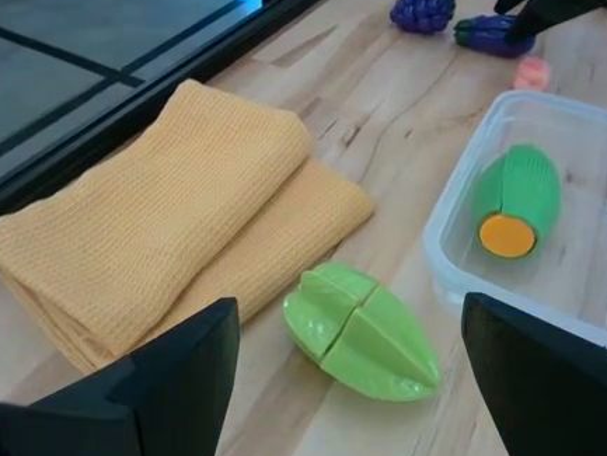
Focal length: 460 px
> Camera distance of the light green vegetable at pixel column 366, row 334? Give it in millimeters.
The depth is 200 millimeters.
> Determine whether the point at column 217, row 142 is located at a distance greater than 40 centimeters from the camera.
No
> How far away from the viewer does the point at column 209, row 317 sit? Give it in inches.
3.6 inches or so.
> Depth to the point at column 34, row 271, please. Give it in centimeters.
It's 21.2 centimeters away.
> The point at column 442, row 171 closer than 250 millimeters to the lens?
No
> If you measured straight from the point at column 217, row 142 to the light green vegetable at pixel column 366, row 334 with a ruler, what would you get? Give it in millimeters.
Around 158 millimeters, point to point.
